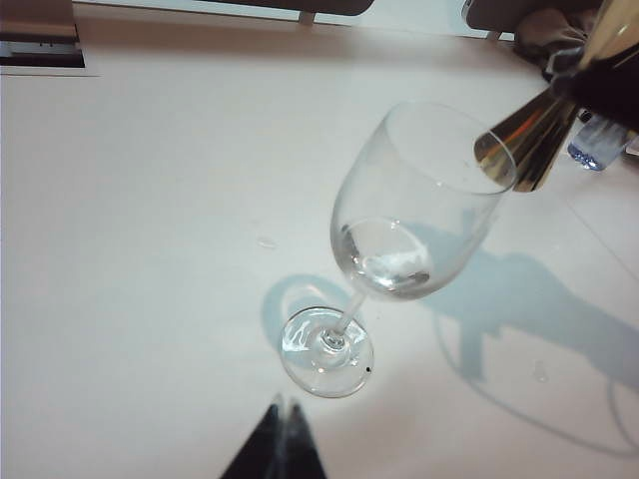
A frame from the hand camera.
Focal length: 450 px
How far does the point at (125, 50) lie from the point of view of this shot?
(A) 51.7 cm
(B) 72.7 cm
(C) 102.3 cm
A
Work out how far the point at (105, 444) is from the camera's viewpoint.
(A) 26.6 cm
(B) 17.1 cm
A
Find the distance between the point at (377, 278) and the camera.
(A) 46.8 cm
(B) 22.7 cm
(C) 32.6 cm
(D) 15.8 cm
B
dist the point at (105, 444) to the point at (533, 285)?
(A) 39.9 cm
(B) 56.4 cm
A
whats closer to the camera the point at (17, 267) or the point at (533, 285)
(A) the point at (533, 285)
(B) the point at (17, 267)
B
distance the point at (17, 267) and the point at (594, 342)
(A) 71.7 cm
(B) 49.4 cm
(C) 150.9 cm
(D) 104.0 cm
B
